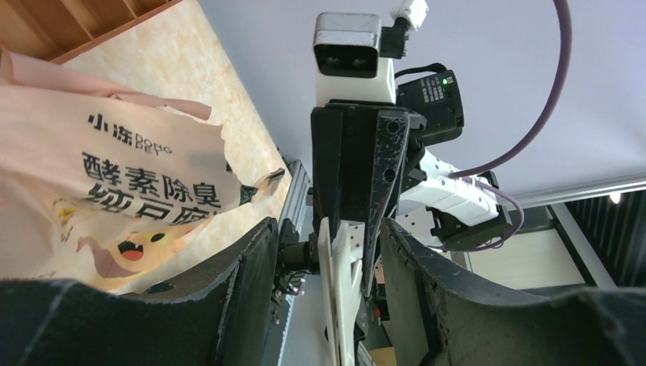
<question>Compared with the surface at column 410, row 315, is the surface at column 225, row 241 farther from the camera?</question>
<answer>Yes</answer>
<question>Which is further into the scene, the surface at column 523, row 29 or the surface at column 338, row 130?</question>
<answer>The surface at column 523, row 29</answer>
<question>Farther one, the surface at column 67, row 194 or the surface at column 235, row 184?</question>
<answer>The surface at column 235, row 184</answer>
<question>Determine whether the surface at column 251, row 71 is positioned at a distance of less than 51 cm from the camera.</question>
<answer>No</answer>
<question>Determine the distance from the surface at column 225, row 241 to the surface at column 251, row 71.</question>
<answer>43.0 cm</answer>
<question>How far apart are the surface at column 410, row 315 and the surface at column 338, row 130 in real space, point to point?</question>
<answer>15.2 cm</answer>
